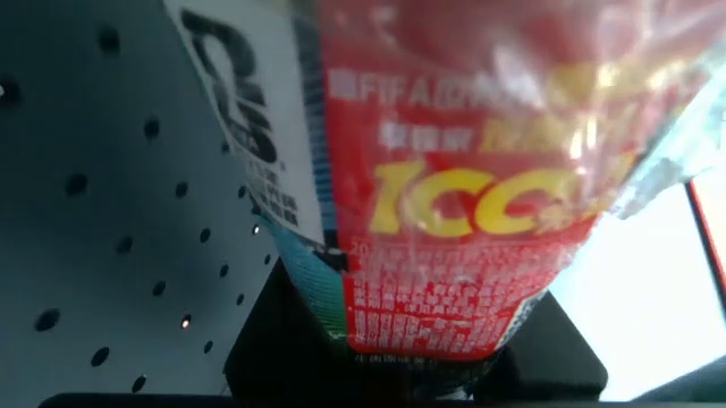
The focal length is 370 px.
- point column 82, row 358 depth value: 10.5 cm
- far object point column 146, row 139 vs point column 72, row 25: Point column 146, row 139
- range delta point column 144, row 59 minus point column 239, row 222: -6.3 cm
